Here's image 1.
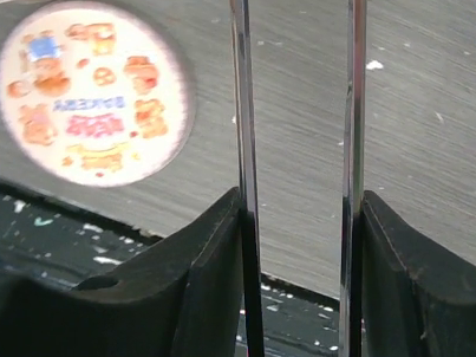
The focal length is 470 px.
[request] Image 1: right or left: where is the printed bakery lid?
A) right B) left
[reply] B
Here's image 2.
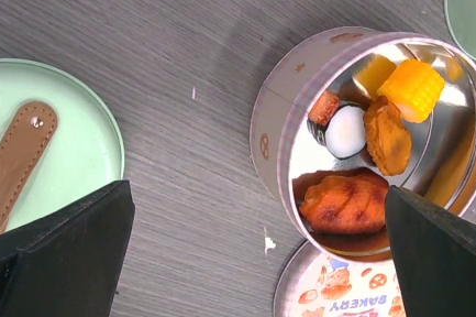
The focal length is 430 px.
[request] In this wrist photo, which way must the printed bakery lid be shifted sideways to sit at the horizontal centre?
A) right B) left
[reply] B
